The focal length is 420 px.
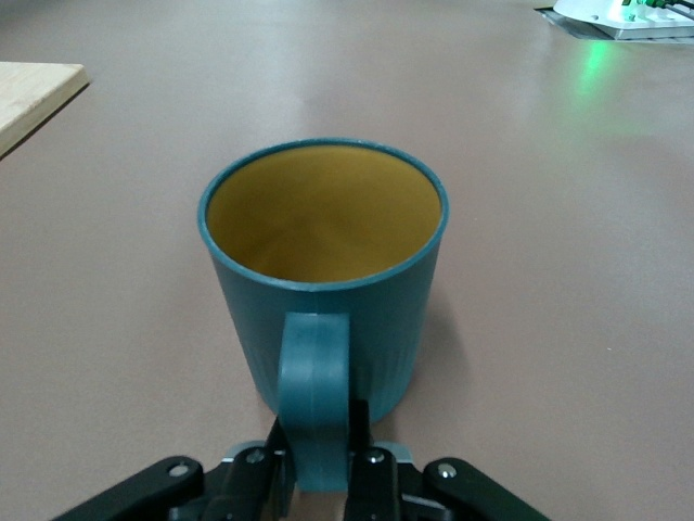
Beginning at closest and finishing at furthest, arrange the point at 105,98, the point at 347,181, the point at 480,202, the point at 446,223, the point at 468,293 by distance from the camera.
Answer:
1. the point at 446,223
2. the point at 347,181
3. the point at 468,293
4. the point at 480,202
5. the point at 105,98

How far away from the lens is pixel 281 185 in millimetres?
151

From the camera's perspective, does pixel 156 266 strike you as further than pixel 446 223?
Yes

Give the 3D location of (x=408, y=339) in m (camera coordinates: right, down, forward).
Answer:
(0.019, 0.025, 0.140)

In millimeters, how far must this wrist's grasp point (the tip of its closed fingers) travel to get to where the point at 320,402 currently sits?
67

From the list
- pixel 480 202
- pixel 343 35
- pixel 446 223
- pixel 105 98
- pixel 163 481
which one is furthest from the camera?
pixel 343 35

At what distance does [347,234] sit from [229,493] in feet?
0.328

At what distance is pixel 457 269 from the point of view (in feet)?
0.805

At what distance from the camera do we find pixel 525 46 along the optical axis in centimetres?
57.9

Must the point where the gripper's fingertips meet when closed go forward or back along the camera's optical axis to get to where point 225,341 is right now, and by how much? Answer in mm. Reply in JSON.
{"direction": "forward", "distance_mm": 40}

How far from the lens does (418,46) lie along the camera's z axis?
561 millimetres

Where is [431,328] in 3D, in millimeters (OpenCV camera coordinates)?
(41, 32, 214)

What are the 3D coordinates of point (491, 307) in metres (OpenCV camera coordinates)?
(0.076, 0.023, 0.225)

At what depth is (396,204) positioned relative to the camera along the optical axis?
153 mm

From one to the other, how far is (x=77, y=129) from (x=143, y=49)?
22.4 centimetres

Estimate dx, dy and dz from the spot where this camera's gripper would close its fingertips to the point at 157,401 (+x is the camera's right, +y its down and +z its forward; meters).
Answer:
(-0.073, -0.004, 0.016)

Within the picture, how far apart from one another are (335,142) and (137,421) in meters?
0.139

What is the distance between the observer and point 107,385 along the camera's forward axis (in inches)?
7.27

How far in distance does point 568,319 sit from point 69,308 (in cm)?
26.1

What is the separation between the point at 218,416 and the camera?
17.6 centimetres

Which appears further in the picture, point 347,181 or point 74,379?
point 74,379

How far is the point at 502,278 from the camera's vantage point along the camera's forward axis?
0.241 metres

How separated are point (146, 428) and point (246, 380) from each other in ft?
0.143

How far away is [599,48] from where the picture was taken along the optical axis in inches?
22.81

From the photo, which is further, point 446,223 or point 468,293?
point 468,293

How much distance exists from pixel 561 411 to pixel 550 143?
0.866ft

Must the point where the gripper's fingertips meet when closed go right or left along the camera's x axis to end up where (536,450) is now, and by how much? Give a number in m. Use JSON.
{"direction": "right", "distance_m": 0.085}
